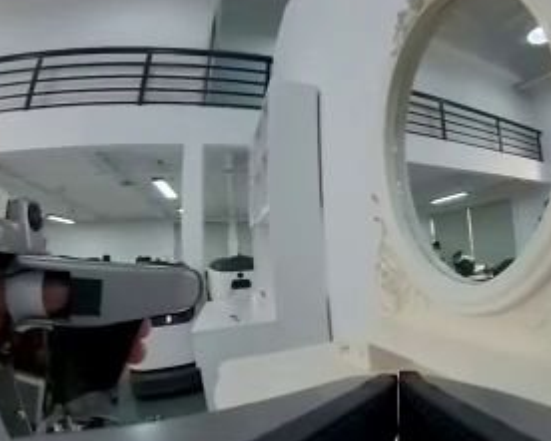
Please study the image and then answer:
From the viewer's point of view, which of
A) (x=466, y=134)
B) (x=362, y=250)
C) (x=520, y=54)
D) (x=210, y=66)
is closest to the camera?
(x=520, y=54)

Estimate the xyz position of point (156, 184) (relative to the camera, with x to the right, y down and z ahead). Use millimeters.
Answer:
(-1748, -514, 4661)

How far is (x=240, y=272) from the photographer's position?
2565 millimetres

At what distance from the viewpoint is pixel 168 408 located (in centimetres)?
201.8

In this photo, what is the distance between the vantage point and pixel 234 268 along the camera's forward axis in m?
2.622

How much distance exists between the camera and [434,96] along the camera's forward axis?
0.535 metres

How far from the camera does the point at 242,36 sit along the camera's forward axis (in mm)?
4153

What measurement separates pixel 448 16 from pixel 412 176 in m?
0.354

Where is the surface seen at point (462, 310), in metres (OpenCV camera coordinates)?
(0.300, 0.155, 0.422)

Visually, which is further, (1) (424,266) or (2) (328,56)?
(2) (328,56)

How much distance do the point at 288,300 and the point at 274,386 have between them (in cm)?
70.9

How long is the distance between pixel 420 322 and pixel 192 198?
3032mm

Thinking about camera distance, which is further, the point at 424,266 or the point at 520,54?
the point at 424,266

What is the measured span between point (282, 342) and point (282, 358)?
1.782 ft

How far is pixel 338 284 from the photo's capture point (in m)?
1.188

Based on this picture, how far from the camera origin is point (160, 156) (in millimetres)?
3839

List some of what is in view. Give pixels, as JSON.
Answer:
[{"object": "oval mirror", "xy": [480, 144]}]

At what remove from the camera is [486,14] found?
372 millimetres
